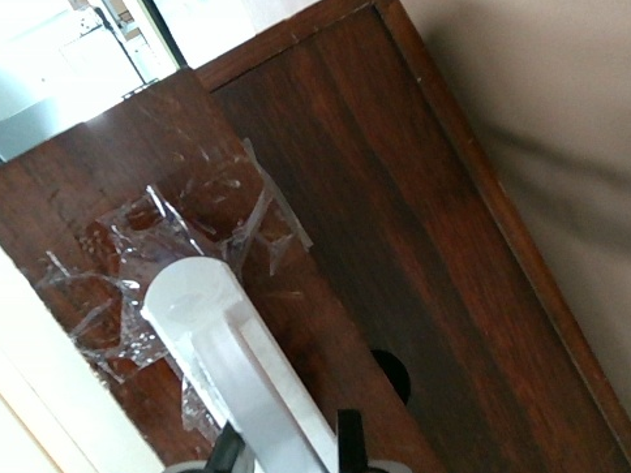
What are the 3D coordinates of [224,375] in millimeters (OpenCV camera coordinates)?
(-25, 38, 138)

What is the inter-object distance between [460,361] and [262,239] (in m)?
0.146

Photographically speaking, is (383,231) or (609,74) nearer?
(609,74)

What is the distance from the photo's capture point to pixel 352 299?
10.09 inches

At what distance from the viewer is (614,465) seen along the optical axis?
0.289 m

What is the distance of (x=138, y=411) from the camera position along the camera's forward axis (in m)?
0.178

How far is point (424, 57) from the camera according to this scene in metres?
0.258

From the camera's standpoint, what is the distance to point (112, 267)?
174 millimetres

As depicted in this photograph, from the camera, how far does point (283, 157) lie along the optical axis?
24.6 cm

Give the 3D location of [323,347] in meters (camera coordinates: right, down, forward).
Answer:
(0.003, 0.042, 0.189)

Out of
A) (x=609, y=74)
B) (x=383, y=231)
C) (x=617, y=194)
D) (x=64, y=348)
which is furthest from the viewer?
(x=383, y=231)

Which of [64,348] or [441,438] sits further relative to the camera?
[441,438]

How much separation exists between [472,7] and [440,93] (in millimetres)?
54

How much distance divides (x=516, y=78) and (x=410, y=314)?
0.124m

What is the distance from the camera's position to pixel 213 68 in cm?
23.6

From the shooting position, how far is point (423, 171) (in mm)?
262

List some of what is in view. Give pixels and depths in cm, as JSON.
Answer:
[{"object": "long white bar handle", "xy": [236, 360], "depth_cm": 13.9}]

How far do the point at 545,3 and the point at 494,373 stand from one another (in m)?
0.186
